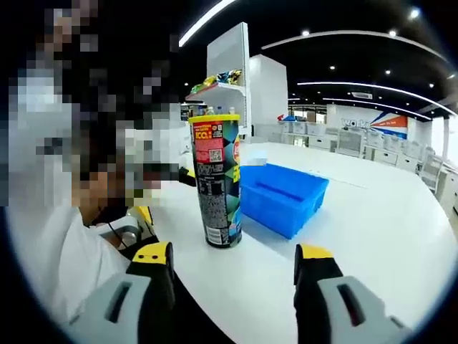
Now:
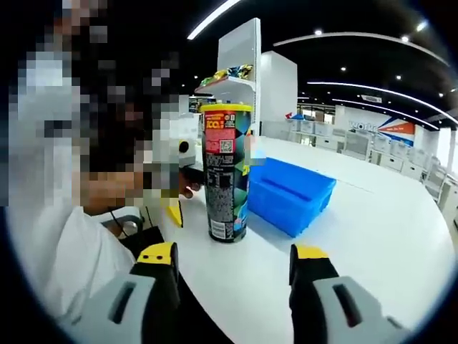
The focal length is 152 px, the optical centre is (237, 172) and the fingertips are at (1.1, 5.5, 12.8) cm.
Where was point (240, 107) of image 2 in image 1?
[227, 117]
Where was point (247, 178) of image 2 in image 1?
[238, 185]
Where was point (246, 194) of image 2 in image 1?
[238, 200]
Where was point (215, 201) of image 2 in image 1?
[208, 208]
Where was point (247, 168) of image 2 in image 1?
[237, 175]
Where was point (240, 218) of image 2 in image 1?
[234, 224]
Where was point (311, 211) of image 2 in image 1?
[305, 211]
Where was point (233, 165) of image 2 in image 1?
[223, 173]
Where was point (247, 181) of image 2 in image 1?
[238, 187]
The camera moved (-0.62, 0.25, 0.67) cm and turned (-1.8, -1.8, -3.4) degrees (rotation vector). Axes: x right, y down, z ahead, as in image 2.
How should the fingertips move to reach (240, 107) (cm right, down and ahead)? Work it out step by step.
Match in image 1: (227, 117)
Lens distortion: small
Corrected for the turn = (227, 117) rotated by (1.8, 1.8, 3.4) degrees = (235, 111)
Disparity in x = 235 - 240 = -5 px, too small to triangulate
Estimated depth ~ 16.2 cm
Right of the camera ~ 0.4 cm
Down from the camera ~ -7.4 cm
From the fingertips = (right, down, depth) - fingertips = (0.4, -7.4, 16.2) - (1.1, 5.5, 12.8) = (-0.7, -12.9, 3.4) cm
Between the fingers? no
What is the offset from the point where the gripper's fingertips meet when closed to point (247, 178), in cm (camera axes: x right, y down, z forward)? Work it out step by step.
Match in image 1: (238, 185)
Lens distortion: small
Corrected for the turn = (238, 185) rotated by (1.8, 1.8, 3.4) degrees = (242, 180)
Disparity in x = 242 - 247 = -5 px, too small to triangulate
Estimated depth ~ 20.8 cm
Right of the camera = (x - centre x) * depth / focal length = (247 - 237) * 20.8 / 152 = 1.4 cm
Down from the camera = (y - centre y) * depth / focal length = (178 - 172) * 20.8 / 152 = 0.8 cm
From the fingertips = (right, down, depth) - fingertips = (1.4, 0.8, 20.8) - (1.1, 5.5, 12.8) = (0.3, -4.7, 8.0) cm
Between the fingers? no
